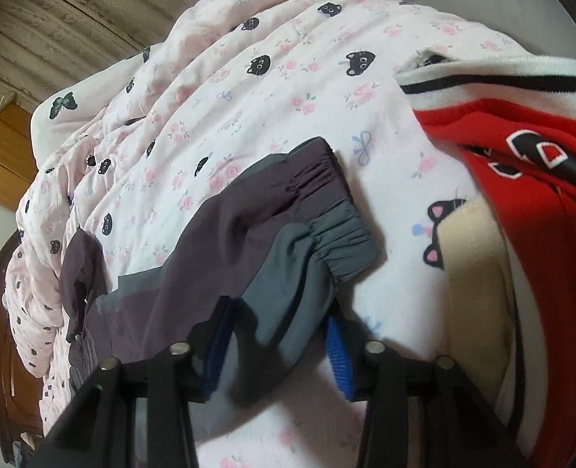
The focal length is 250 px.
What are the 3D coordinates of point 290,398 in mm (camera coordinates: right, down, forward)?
(2, 77, 96)

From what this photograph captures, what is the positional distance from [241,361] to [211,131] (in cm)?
23.3

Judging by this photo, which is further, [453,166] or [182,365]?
[453,166]

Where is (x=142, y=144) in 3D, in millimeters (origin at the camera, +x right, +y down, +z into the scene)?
(-209, -131, 292)

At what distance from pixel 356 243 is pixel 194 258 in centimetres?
8.8

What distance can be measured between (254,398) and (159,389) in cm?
6.3

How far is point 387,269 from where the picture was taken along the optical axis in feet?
0.312

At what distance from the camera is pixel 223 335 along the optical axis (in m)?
0.089

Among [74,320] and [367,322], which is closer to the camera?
[367,322]

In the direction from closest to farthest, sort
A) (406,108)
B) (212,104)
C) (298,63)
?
(406,108) < (298,63) < (212,104)

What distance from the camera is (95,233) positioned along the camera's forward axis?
0.987ft

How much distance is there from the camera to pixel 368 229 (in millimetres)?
98

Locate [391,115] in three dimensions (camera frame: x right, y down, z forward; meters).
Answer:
(0.060, -0.068, 0.119)

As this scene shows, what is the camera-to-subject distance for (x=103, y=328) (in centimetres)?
21.2

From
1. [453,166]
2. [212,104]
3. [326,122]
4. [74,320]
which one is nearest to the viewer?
[453,166]

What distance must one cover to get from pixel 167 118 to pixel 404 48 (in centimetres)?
29.6

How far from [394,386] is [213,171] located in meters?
0.196

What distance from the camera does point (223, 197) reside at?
125 millimetres

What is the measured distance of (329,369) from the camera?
9.3 cm

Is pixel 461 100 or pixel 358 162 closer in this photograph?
pixel 461 100

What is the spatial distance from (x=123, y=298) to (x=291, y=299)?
0.186m

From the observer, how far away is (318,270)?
0.324 ft

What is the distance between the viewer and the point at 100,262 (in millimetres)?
286
